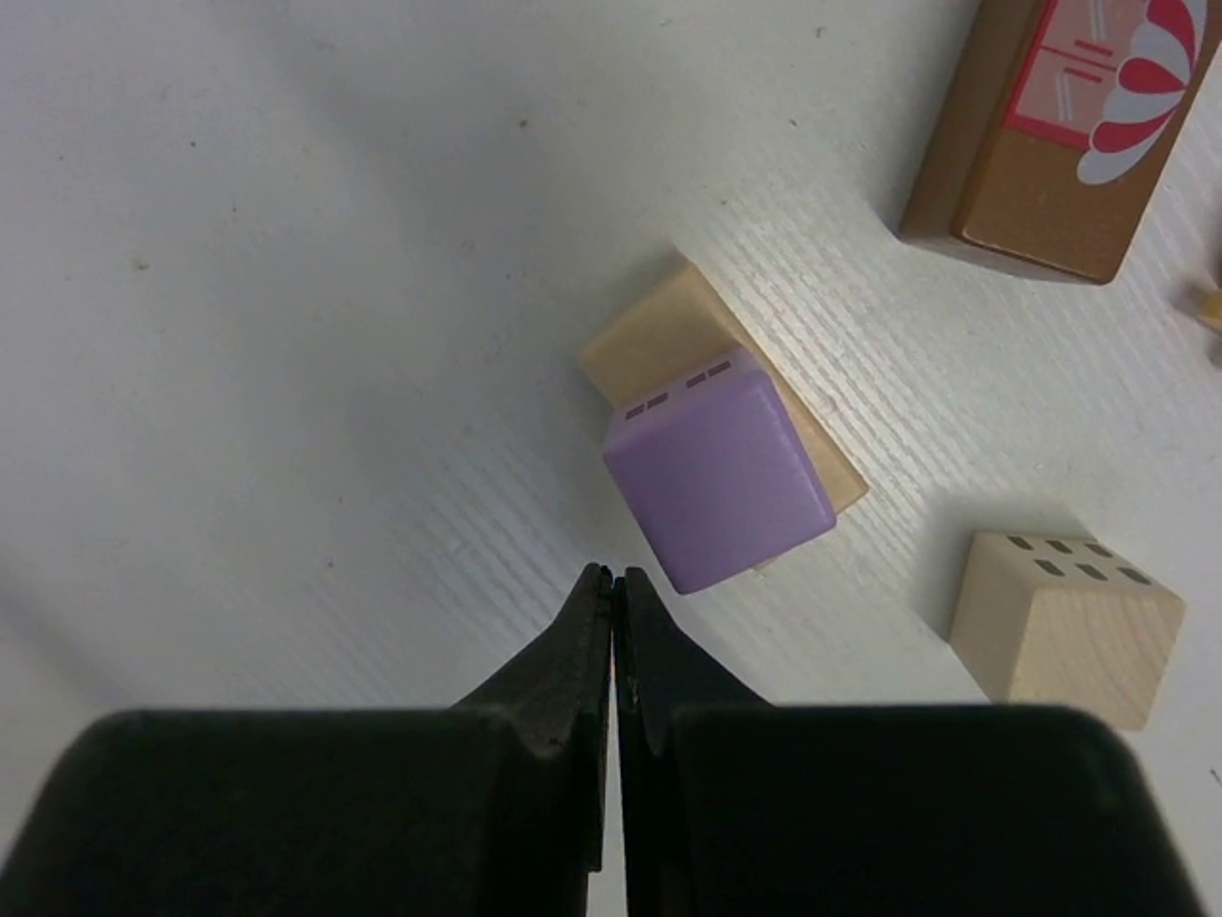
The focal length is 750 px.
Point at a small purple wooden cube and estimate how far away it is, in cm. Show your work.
Pixel: (711, 467)
Endpoints: (634, 514), (795, 433)
Size in the image = sqrt((795 - 634)^2 + (514 - 433)^2) = 180 px
Real size ≈ 3.0 cm
Depth = focal length * real size / size in the image = 750 * 3.0 / 180 = 12.5 cm
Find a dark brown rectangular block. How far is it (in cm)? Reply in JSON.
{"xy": [1072, 94], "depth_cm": 11.7}
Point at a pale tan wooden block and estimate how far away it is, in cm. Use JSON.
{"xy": [1062, 621], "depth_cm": 14.2}
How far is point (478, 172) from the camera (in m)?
0.151
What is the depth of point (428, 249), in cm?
15.6
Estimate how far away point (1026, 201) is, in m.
0.121
